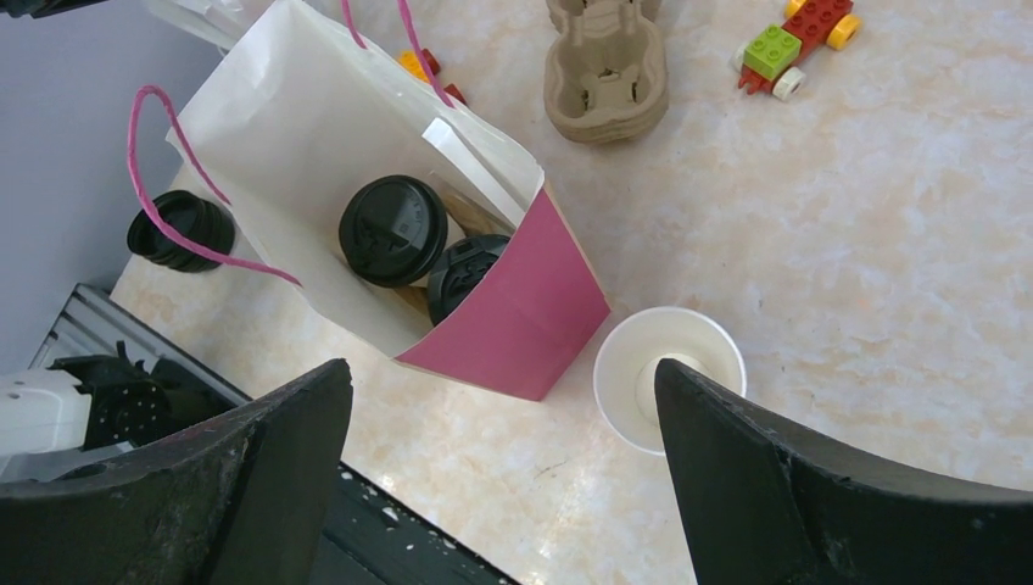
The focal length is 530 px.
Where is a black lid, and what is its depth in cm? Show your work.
Position in the image: (392, 232)
Edge pixels: (368, 281), (419, 180)
Apparent size = √((419 − 368)² + (281 − 180)²) = 113 px
True size ≈ 8.6 cm
Distance = focal length × true size ÷ apparent size = 530 × 8.6 ÷ 113 = 40.3 cm
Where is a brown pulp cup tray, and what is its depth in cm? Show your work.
Position in the image: (604, 61)
Edge pixels: (546, 71), (665, 71)
Apparent size = 665 − 546 = 119 px
True size ≈ 10.5 cm
Distance = focal length × true size ÷ apparent size = 530 × 10.5 ÷ 119 = 46.8 cm
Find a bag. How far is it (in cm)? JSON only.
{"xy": [310, 118], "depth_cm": 36.3}
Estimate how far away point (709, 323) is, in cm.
31.3
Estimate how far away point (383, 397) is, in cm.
53.0
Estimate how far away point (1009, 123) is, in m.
0.416
